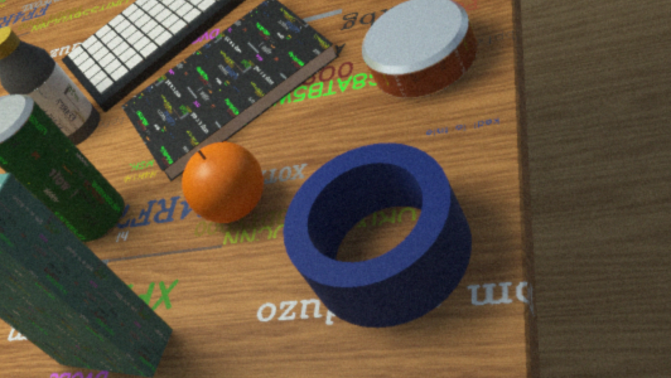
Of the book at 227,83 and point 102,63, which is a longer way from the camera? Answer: It's point 102,63.
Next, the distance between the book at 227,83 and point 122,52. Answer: I get 0.170 m.
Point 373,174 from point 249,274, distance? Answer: Roughly 0.118 m in a straight line.
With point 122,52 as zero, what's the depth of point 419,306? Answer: Approximately -0.314 m.
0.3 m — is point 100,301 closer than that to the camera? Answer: No.
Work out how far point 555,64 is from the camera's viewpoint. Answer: Around 1.622 m.
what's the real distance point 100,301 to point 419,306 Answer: Estimated: 0.198 m.
